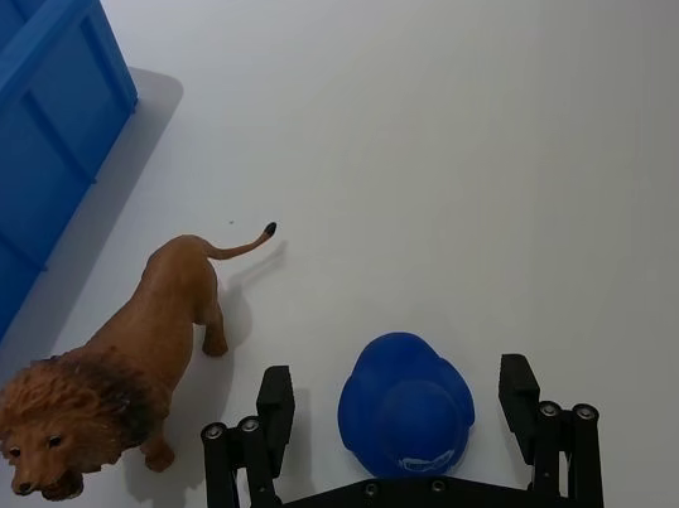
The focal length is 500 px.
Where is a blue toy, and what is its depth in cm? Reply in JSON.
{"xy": [407, 416], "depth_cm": 15.0}
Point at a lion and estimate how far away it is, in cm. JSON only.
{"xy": [144, 351], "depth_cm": 14.3}
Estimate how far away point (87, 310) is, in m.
0.199
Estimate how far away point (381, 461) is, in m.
0.156
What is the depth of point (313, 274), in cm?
21.5
